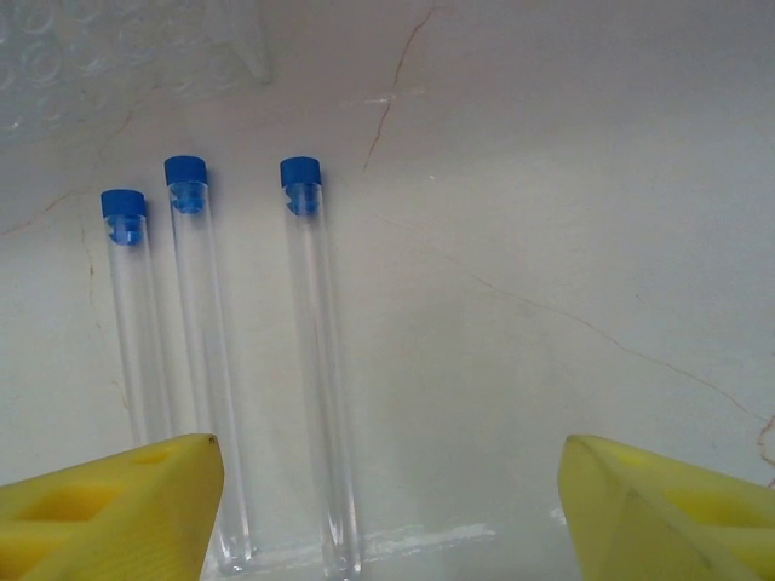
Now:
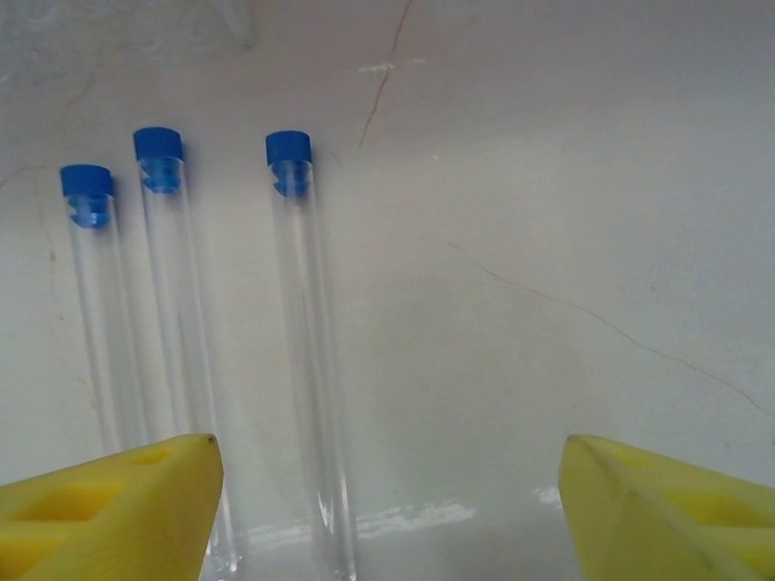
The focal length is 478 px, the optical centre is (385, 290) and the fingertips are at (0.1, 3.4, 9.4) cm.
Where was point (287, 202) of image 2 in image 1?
[299, 221]
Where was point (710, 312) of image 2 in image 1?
[693, 318]
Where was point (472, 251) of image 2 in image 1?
[469, 263]
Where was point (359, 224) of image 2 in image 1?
[364, 240]
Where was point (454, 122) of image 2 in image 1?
[451, 146]
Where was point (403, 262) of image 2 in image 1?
[405, 274]
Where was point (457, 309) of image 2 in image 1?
[455, 317]
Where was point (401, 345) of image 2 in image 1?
[404, 351]
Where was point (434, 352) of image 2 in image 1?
[434, 358]
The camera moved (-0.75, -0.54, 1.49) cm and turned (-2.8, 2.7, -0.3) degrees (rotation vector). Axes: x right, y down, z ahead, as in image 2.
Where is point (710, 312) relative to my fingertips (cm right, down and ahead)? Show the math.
Match in image 1: (693, 318)
Lens distortion: small
Without the rotation = (693, 318) rotated by (2.8, -2.7, 0.3) degrees = (661, 296)
Parallax in x = 661 - 710 = -49 px
Pixels from centre = 661 - 385 = 276 px
Depth = (focal length * move right - pixels from centre * move ahead) / parallax = (478 * (-0.75) - 276 * 1.49) / (-49) = (-358.5 - 411.24) / (-49) = -769.74 / (-49) = 15.7 cm
Right of the camera = (x - centre x) * depth / focal length = (710 - 385) * 15.7 / 478 = 10.7 cm
Down from the camera = (y - centre y) * depth / focal length = (312 - 290) * 15.7 / 478 = 0.7 cm
Offset = (right, down, depth) - fingertips = (10.7, 0.7, 15.7) - (0.1, 3.4, 9.4) = (10.6, -2.7, 6.3) cm
Would the fingertips close on that exact spot? no
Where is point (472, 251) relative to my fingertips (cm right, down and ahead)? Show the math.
Match in image 1: (469, 263)
Lens distortion: small
Without the rotation = (469, 263) rotated by (2.8, -2.7, 0.3) degrees = (446, 240)
Parallax in x = 446 - 472 = -26 px
Pixels from centre = 446 - 385 = 61 px
Depth = (focal length * move right - pixels from centre * move ahead) / parallax = (478 * (-0.75) - 61 * 1.49) / (-26) = (-358.5 - 90.89) / (-26) = -449.39 / (-26) = 17.3 cm
Right of the camera = (x - centre x) * depth / focal length = (472 - 385) * 17.3 / 478 = 3.1 cm
Down from the camera = (y - centre y) * depth / focal length = (251 - 290) * 17.3 / 478 = -1.4 cm
Offset = (right, down, depth) - fingertips = (3.1, -1.4, 17.3) - (0.1, 3.4, 9.4) = (3.0, -4.8, 7.9) cm
Would the fingertips close on that exact spot? no
